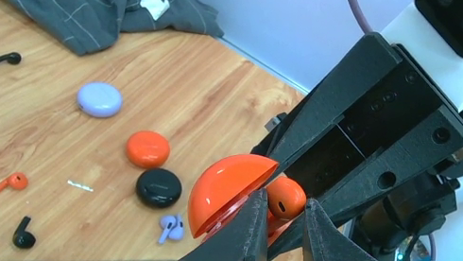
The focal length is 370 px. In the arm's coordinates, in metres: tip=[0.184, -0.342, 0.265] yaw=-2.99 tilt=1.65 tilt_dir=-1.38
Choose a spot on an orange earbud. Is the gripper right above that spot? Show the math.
Orange earbud: at (15, 181)
Where the gripper would land: (285, 204)
Error right in the image ≈ -0.182 m
Error up in the image ≈ 0.132 m
Image right, in the arm's axes = (cos(yaw), sin(yaw)) = (cos(-2.99), sin(-2.99)) = (-0.989, -0.151)
Image up, in the arm's axes = (-sin(yaw), cos(yaw)) = (0.151, -0.989)
Move = error right · image right + error up · image up = -0.182 · (-0.989, -0.151) + 0.132 · (0.151, -0.989) = (0.200, -0.103) m
New position = tip + move = (0.184, -0.342) + (0.200, -0.103) = (0.384, -0.445) m
Length of the move = √(0.200² + (-0.103)²) = 0.225 m
Lined up (within 0.02 m)? 0.225 ≥ 0.02, so no
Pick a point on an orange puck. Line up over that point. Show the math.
Orange puck: at (147, 147)
Where the gripper would land: (285, 204)
Error right in the image ≈ -0.082 m
Error up in the image ≈ 0.214 m
Image right, in the arm's axes = (cos(yaw), sin(yaw)) = (cos(-2.99), sin(-2.99)) = (-0.989, -0.151)
Image up, in the arm's axes = (-sin(yaw), cos(yaw)) = (0.151, -0.989)
Move = error right · image right + error up · image up = -0.082 · (-0.989, -0.151) + 0.214 · (0.151, -0.989) = (0.113, -0.199) m
New position = tip + move = (0.184, -0.342) + (0.113, -0.199) = (0.297, -0.541) m
Length of the move = √(0.113² + (-0.199)²) = 0.229 m
Already lined up (within 0.02 m)? 0.229 ≥ 0.02, so no
